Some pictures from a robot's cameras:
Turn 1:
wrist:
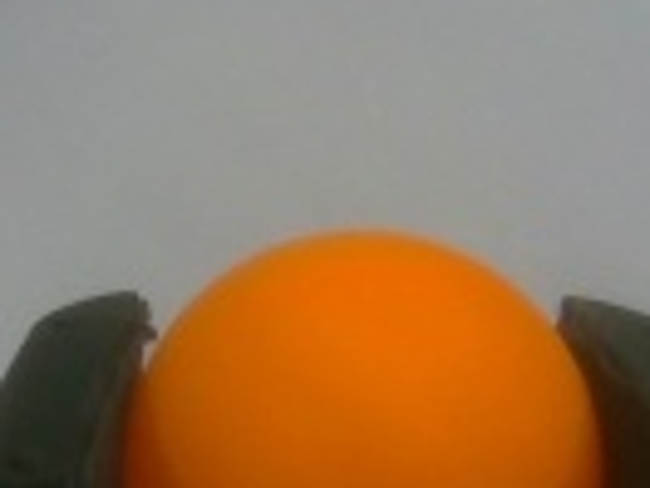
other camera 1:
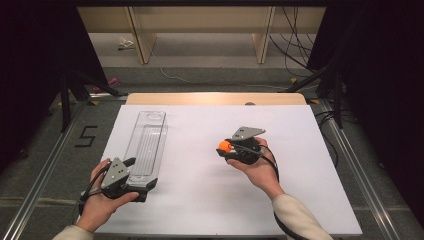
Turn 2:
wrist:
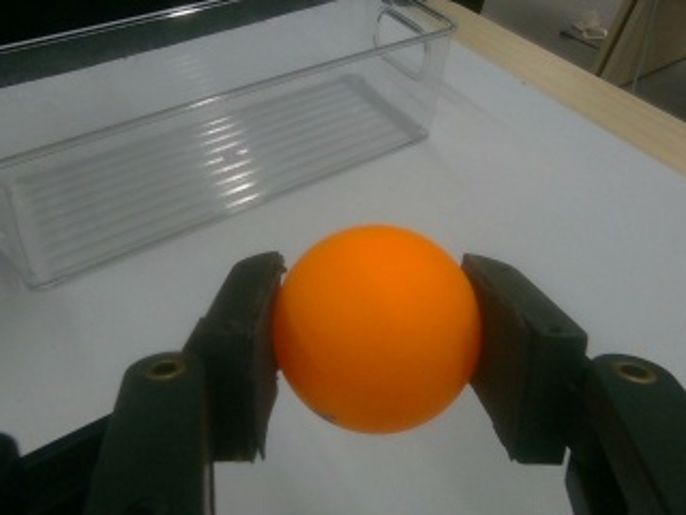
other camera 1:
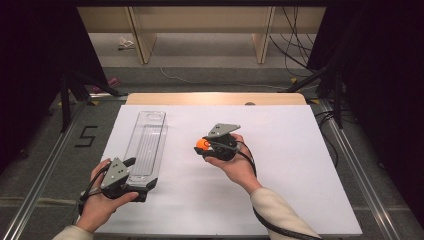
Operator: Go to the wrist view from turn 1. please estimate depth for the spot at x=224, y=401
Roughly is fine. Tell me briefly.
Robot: The spot at x=224, y=401 sits about 77 millimeters away.
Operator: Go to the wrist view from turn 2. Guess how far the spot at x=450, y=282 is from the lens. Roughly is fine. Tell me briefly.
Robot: The spot at x=450, y=282 sits about 82 millimeters away.
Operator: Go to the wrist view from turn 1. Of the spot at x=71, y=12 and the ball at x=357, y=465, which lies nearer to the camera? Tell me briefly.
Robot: Closer: the ball at x=357, y=465
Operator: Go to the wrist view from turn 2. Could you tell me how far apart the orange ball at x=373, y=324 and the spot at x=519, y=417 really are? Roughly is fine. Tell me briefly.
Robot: About 26 millimeters apart.
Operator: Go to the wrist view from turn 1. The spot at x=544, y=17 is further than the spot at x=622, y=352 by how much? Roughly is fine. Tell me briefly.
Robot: The spot at x=544, y=17 is farther by 220 millimeters.
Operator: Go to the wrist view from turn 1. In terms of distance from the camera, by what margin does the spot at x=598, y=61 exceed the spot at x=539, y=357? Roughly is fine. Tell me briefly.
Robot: by 214 millimeters
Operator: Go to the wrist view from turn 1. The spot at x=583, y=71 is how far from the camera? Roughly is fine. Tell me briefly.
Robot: Roughly 293 millimeters.
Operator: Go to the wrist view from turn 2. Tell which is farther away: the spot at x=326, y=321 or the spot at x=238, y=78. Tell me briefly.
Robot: Looks like the spot at x=238, y=78.
